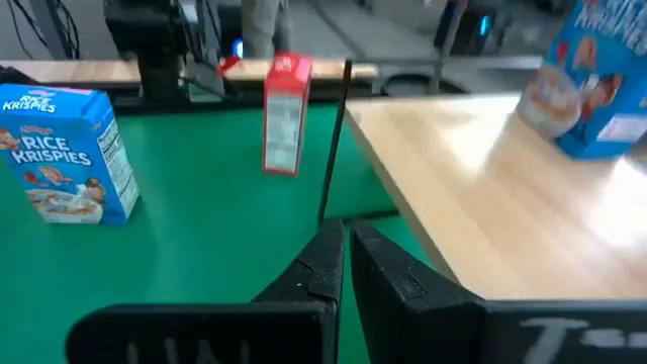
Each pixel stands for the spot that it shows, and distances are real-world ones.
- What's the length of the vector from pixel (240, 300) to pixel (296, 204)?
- approx. 12.7 centimetres
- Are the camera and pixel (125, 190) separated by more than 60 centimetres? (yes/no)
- no
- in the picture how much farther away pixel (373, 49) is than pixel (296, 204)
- approx. 275.7 centimetres
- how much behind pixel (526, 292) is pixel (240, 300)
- approx. 13.3 centimetres
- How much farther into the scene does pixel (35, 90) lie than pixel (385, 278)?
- approx. 18.3 centimetres
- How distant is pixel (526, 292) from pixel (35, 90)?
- approx. 35.0 centimetres
